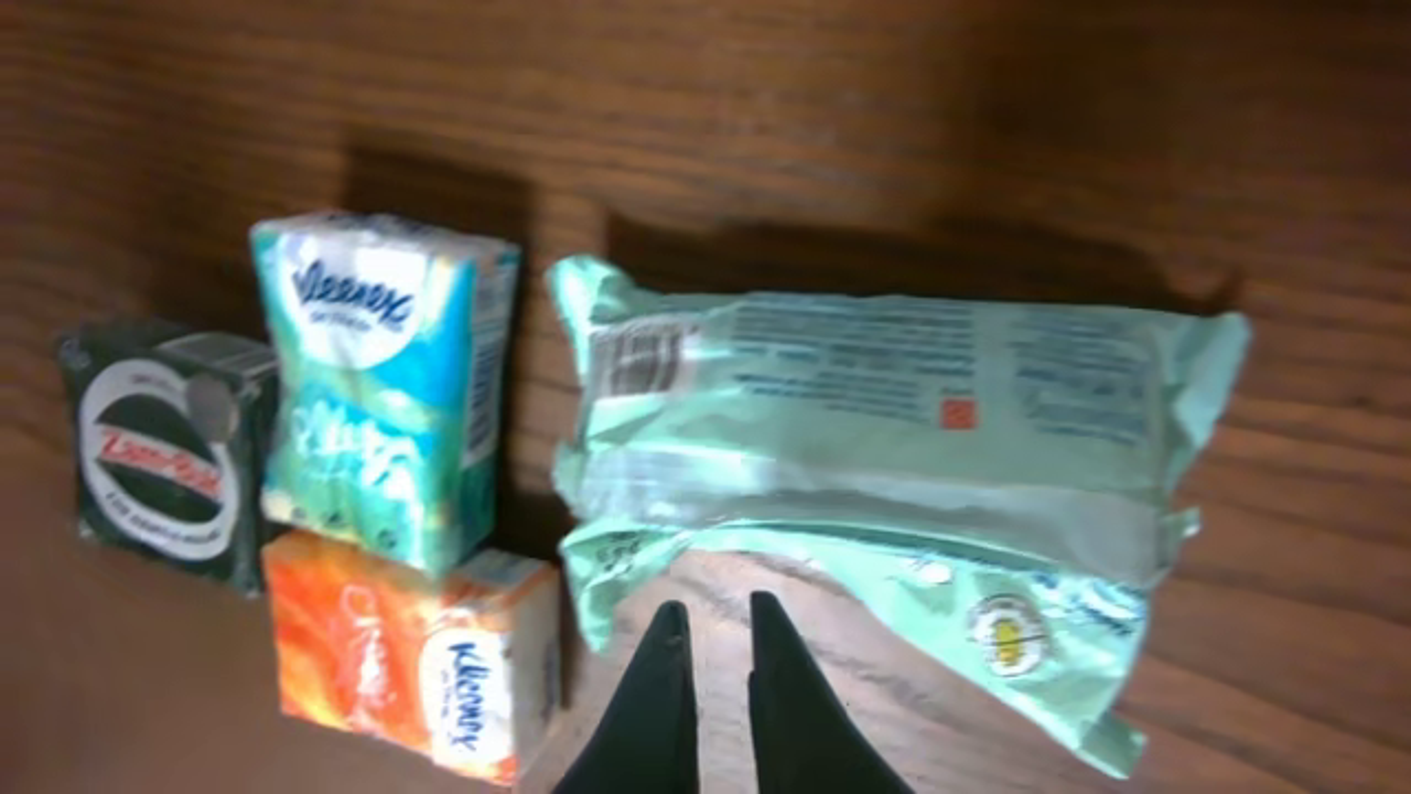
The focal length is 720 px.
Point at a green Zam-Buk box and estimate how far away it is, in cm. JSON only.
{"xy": [173, 387], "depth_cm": 17.8}
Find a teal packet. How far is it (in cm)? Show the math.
Pixel: (929, 444)
Endpoints: (559, 490), (1179, 545)
Size in pixels = √((1179 − 559)² + (545 − 490)²) = 622 px
Real size ≈ 10.0 cm
Depth = focal length × real size ÷ size in pixels = 720 × 10.0 ÷ 622 = 11.6 cm
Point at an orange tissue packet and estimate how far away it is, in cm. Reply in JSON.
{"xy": [419, 660], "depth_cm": 16.7}
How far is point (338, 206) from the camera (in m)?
0.18
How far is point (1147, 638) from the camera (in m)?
0.15
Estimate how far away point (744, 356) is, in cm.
12.5
